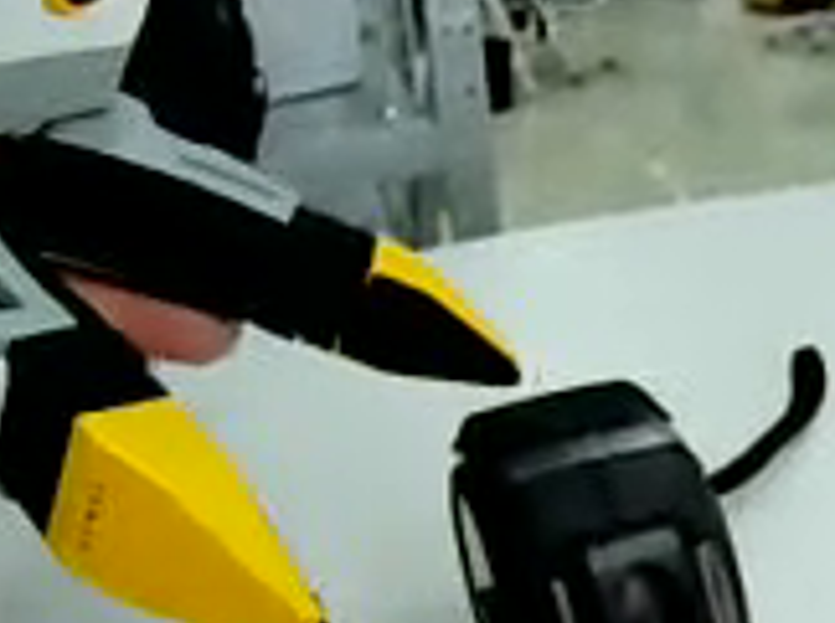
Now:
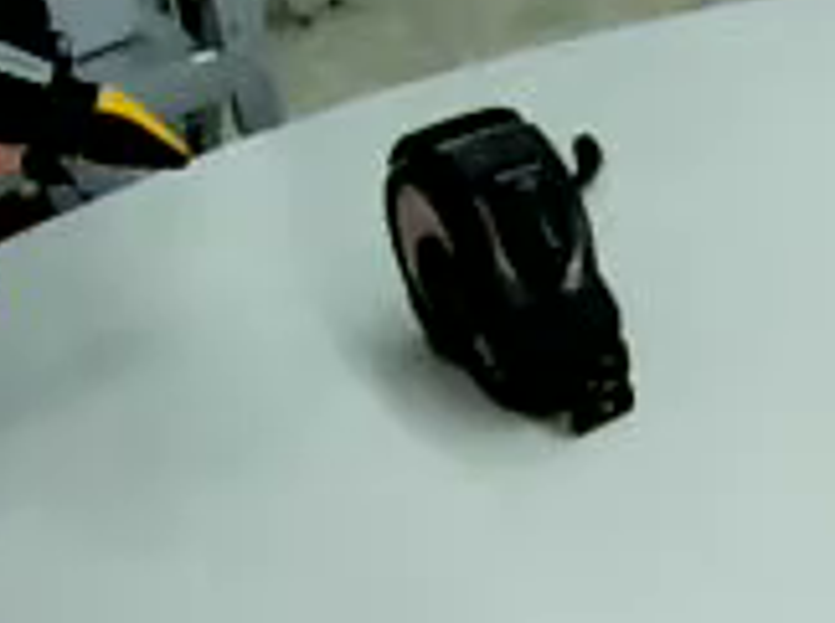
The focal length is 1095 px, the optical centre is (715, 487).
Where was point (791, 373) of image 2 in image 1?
out of view
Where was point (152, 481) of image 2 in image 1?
out of view
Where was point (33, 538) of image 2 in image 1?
out of view
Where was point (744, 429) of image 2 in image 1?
out of view
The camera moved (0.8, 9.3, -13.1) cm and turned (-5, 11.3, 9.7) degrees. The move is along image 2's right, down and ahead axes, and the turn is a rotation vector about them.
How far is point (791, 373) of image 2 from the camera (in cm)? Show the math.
In image 1: out of view, so can't triangulate
Estimated depth ≈ 35.3 cm
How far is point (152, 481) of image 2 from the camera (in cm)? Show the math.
In image 1: out of view, so can't triangulate
Estimated depth ≈ 33.1 cm
